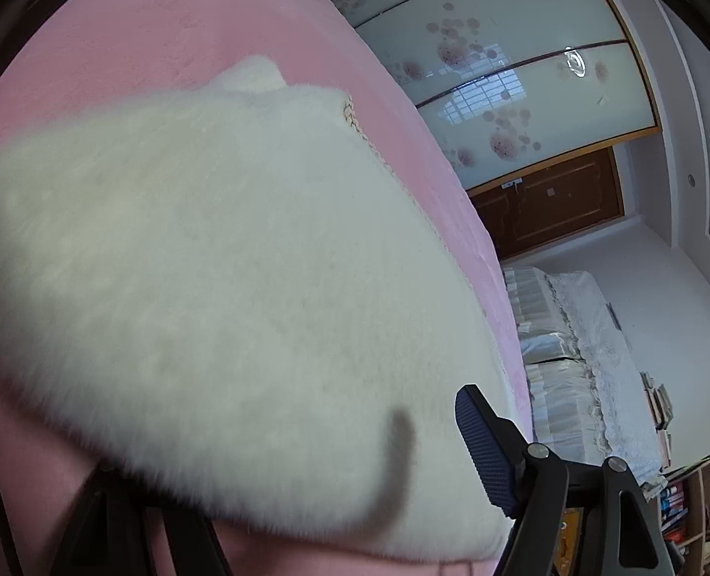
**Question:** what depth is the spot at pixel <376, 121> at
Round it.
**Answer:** The camera sees the spot at pixel <376, 121> at a depth of 0.4 meters.

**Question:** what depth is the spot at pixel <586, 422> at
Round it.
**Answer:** The camera sees the spot at pixel <586, 422> at a depth of 1.0 meters.

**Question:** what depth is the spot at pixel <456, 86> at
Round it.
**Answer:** The camera sees the spot at pixel <456, 86> at a depth of 1.5 meters.

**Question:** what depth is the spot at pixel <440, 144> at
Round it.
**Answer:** The camera sees the spot at pixel <440, 144> at a depth of 1.8 meters.

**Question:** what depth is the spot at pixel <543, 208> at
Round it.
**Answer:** The camera sees the spot at pixel <543, 208> at a depth of 2.5 meters.

